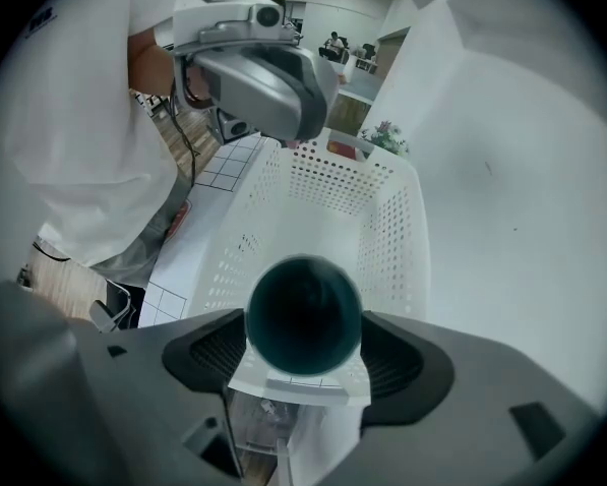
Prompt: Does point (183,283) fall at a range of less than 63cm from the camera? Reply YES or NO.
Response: YES

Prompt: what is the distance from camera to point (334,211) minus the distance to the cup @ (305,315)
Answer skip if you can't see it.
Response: 27.7cm

